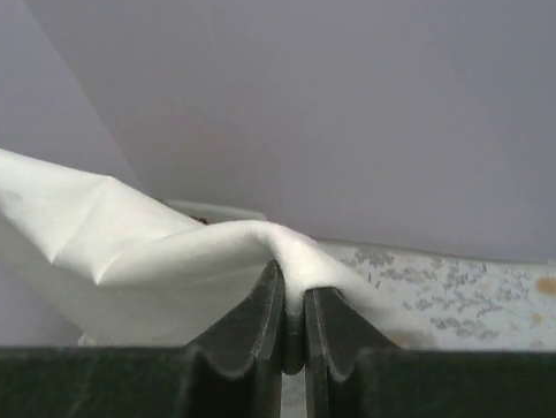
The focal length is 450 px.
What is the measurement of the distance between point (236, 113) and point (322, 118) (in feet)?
0.572

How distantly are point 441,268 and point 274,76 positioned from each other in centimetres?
44.7

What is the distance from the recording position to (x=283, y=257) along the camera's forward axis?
12.9 centimetres

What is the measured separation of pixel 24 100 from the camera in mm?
895

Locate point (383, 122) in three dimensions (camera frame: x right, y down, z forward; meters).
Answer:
(0.170, -0.138, 0.717)

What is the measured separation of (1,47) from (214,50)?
410 millimetres

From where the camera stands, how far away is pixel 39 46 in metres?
0.908

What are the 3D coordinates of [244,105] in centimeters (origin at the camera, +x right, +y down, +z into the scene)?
(-6.0, -18.8, 82.5)

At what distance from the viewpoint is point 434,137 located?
694mm

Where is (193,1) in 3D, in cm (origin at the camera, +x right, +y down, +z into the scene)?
(-13.3, -32.8, 72.2)

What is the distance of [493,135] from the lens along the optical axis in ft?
2.123

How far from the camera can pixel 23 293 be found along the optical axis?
92.0cm

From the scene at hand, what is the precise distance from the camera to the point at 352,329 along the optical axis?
8.6cm

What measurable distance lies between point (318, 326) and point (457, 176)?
0.700 metres

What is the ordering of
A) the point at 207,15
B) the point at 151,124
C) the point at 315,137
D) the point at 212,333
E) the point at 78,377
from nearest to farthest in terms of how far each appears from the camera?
1. the point at 78,377
2. the point at 212,333
3. the point at 207,15
4. the point at 315,137
5. the point at 151,124

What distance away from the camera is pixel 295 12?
0.659 metres

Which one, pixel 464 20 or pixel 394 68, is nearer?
pixel 464 20

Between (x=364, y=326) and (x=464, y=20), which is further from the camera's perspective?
(x=464, y=20)

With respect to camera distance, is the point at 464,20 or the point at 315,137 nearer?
the point at 464,20

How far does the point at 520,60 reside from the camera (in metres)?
0.562

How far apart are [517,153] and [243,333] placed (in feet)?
2.223

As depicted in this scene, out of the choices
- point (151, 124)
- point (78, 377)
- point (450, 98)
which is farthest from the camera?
point (151, 124)

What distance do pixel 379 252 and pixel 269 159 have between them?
0.923 ft
